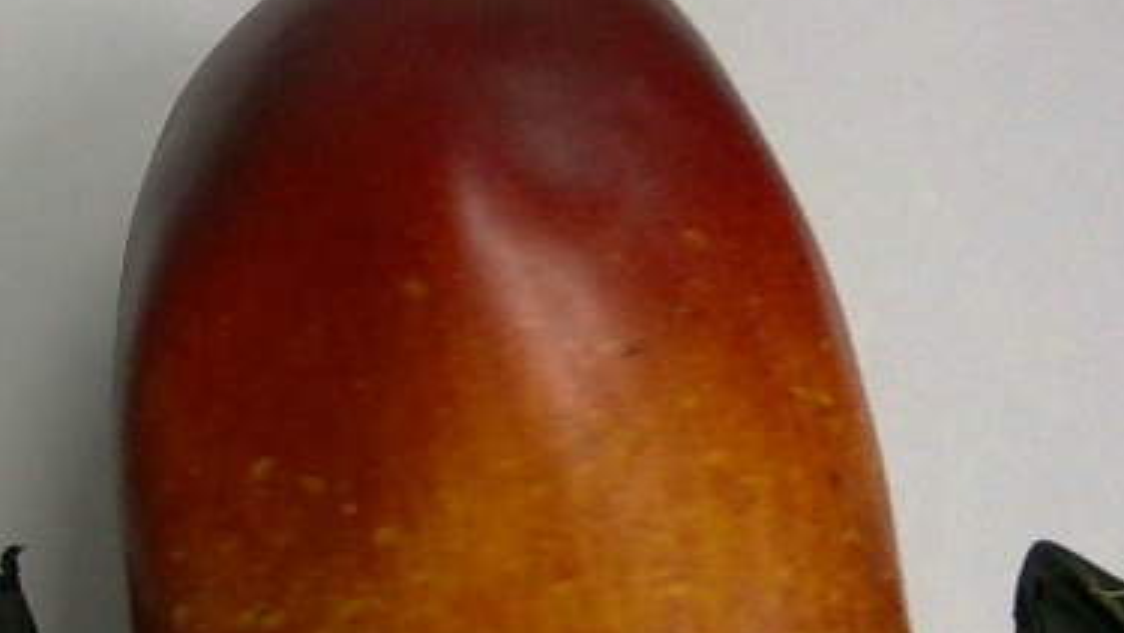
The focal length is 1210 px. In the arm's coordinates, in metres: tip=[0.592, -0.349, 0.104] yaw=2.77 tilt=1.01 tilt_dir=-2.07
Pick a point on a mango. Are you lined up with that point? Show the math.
Mango: pixel (532, 529)
Where the gripper would land if lowered vertically: (516, 585)
Offset right in the picture ≈ -0.008 m
Offset up in the picture ≈ -0.005 m (measured parallel to the ground, though from here the point appears above the landing spot)
Picture right, in the arm's axes = (cos(yaw), sin(yaw)) = (cos(2.77), sin(2.77)) = (-0.932, 0.363)
Picture up, in the arm's axes = (-sin(yaw), cos(yaw)) = (-0.363, -0.932)
Move = offset right × picture right + offset up × picture up = -0.008 × (-0.932, 0.363) + (-0.005) × (-0.363, -0.932) = (0.009, 0.002) m
Target = tip + move = (0.592, -0.349) + (0.009, 0.002) = (0.601, -0.347) m
Length of the move = √(0.009² + 0.002²) = 0.009 m
Lined up (within 0.02 m)? 0.009 < 0.02, so yes
